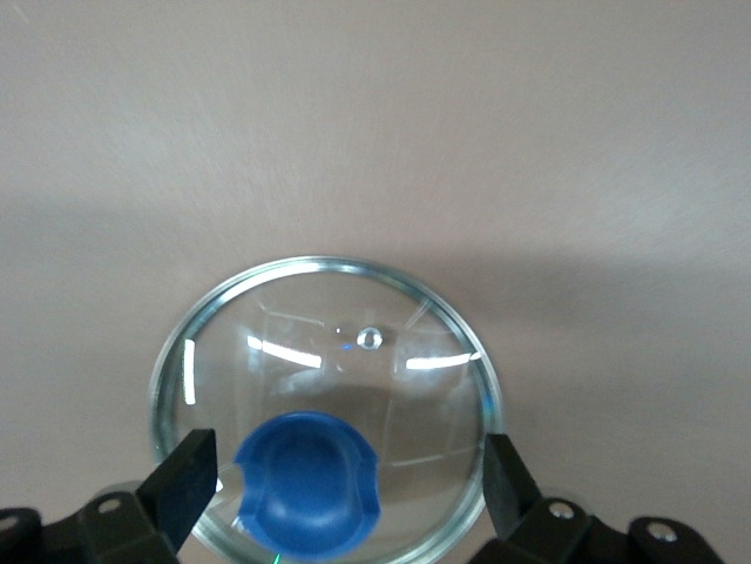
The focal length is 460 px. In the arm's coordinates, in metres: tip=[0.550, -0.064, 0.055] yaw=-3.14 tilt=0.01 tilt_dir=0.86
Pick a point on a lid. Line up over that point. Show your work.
Lid: at (347, 393)
Where the gripper would land: (351, 451)
Gap right in the picture ≈ -0.006 m
Gap up in the picture ≈ 0.004 m
Picture right, in the arm's axes = (cos(yaw), sin(yaw)) = (cos(-3.14), sin(-3.14)) = (-1.000, -0.002)
Picture up, in the arm's axes = (-sin(yaw), cos(yaw)) = (0.002, -1.000)
Move = gap right × picture right + gap up × picture up = -0.006 × (-1.000, -0.002) + 0.004 × (0.002, -1.000) = (0.006, -0.004) m
Target = tip + move = (0.550, -0.064) + (0.006, -0.004) = (0.556, -0.068) m
Distance to move = √(0.006² + (-0.004)²) = 0.007 m
Lined up to begin with (within 0.02 m)? 0.007 < 0.02, so yes
